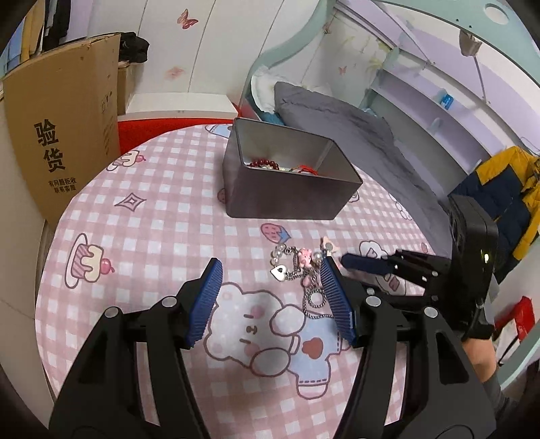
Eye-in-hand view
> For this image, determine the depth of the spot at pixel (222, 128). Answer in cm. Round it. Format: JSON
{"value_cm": 32}
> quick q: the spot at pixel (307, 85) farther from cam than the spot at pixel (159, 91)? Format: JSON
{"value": true}
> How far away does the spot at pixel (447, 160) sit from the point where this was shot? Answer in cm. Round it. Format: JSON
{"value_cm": 109}
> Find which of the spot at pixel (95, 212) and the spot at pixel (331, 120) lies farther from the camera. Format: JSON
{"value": "spot at pixel (331, 120)"}
